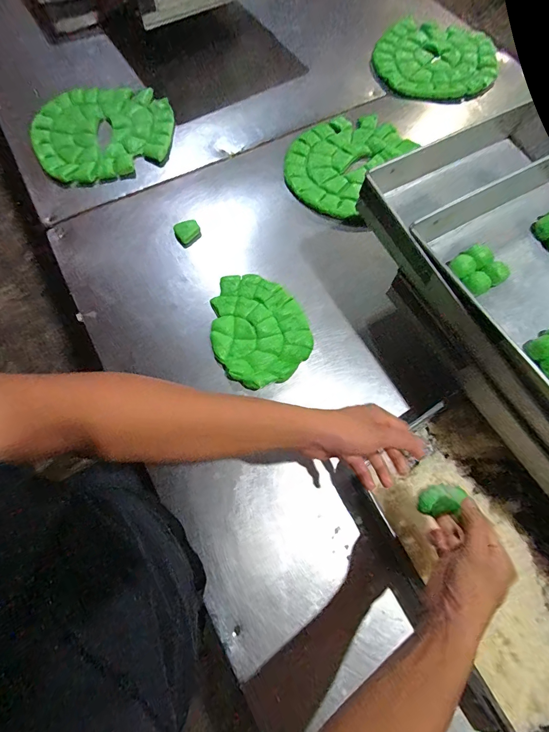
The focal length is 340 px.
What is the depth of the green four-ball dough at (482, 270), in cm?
49.3
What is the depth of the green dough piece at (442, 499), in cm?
41.6
